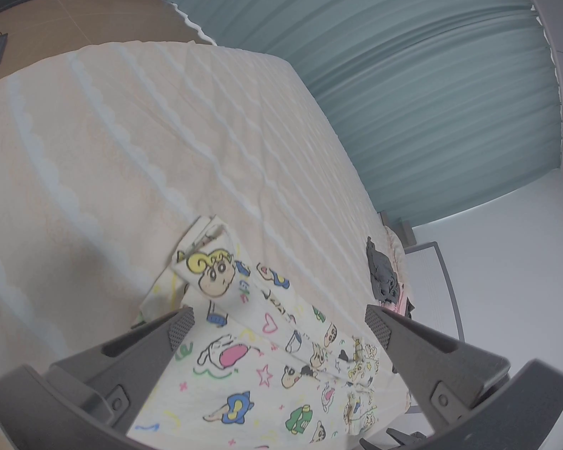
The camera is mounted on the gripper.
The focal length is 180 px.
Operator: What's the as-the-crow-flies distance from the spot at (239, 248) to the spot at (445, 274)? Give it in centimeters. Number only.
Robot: 196.7
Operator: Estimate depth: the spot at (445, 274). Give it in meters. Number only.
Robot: 1.326
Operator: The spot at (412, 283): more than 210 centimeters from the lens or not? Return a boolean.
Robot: false
